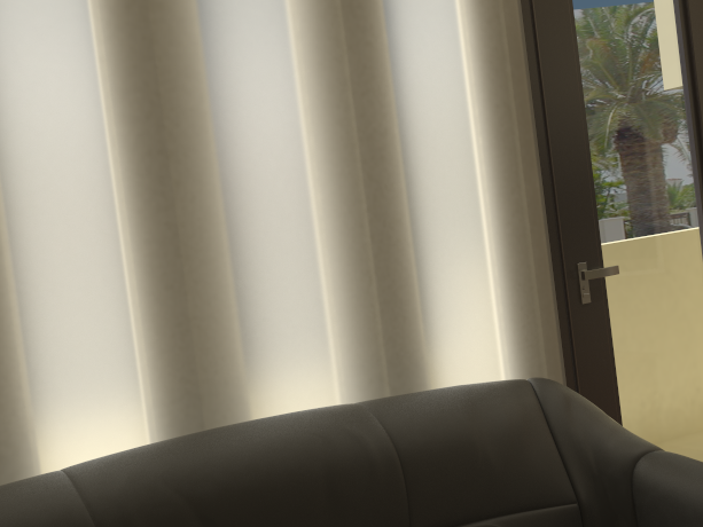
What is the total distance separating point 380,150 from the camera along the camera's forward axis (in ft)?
9.28

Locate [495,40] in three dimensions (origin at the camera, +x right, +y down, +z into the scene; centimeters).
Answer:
(43, -67, 304)

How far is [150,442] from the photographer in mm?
2477

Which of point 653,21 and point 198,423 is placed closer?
point 198,423

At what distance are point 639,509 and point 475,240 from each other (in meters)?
0.89

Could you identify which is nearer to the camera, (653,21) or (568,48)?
(568,48)

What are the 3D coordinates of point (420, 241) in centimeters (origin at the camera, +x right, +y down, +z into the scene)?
(20, -6, 288)

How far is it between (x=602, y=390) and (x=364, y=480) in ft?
4.08

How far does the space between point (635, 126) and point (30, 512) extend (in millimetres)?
2326

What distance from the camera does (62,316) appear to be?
2.38m

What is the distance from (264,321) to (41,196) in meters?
0.64

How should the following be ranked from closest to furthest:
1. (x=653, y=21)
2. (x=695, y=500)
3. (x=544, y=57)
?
(x=695, y=500) < (x=544, y=57) < (x=653, y=21)

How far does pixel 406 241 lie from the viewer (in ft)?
9.39

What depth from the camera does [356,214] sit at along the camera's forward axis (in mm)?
2784

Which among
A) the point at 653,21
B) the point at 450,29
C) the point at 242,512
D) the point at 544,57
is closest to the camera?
the point at 242,512

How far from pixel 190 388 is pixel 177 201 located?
0.47 metres

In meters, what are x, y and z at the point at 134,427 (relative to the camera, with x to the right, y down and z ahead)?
(-0.52, 0.40, 2.46)

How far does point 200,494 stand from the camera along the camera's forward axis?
2.14 meters

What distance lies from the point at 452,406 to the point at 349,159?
28.8 inches

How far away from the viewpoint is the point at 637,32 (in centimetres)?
343

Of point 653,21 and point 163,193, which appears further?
point 653,21

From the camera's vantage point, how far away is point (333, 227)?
9.01 ft

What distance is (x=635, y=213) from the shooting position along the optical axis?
3.40 meters
